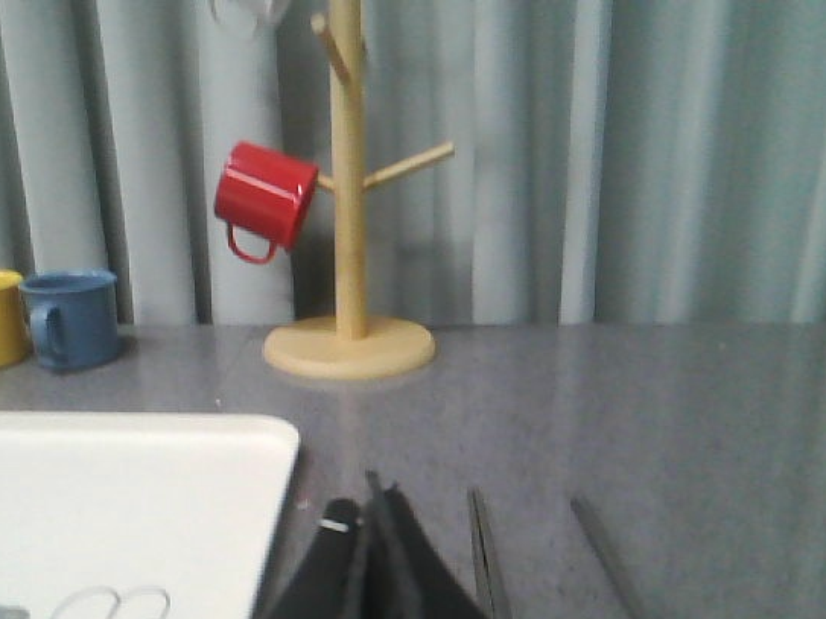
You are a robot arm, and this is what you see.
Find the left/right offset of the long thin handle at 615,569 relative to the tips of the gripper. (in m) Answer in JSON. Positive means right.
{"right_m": 0.114}
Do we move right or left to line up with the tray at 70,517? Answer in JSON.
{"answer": "left"}
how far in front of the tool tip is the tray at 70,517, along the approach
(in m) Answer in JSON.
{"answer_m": 0.234}
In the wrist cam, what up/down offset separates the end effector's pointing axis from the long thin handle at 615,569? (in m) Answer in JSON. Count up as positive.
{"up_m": -0.144}
